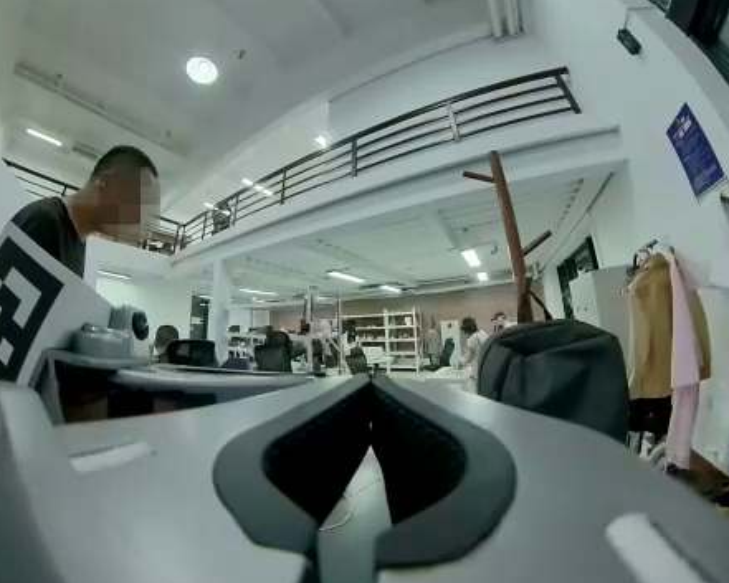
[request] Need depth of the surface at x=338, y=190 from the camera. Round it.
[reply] ~267 centimetres
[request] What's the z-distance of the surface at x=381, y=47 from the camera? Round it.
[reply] ~272 centimetres
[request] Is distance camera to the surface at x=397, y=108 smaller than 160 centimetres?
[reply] no
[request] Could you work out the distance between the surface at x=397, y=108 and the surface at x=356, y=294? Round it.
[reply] ~377 centimetres
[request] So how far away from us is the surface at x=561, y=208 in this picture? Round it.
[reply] ~275 centimetres
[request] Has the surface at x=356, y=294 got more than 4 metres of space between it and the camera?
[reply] yes
